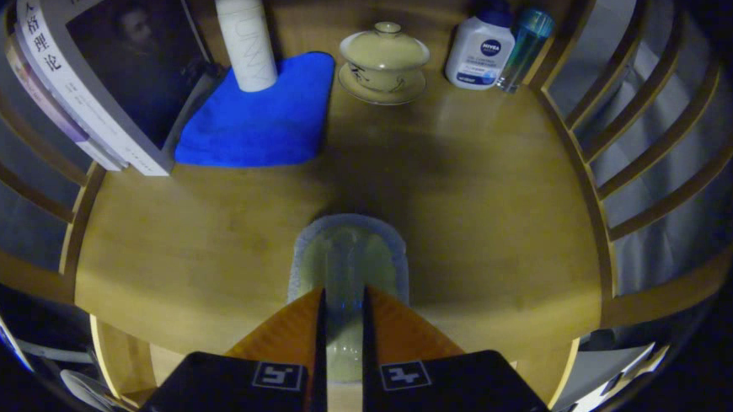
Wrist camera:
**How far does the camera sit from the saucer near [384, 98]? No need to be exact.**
It's about 9 in away.

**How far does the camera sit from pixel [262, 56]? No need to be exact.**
It's about 8 in away.

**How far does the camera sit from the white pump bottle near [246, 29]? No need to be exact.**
It's about 7 in away.

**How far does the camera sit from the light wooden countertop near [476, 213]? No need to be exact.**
It's about 8 in away.

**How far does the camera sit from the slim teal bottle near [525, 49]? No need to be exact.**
It's about 8 in away.

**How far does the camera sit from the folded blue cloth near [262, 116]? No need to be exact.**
It's about 8 in away.

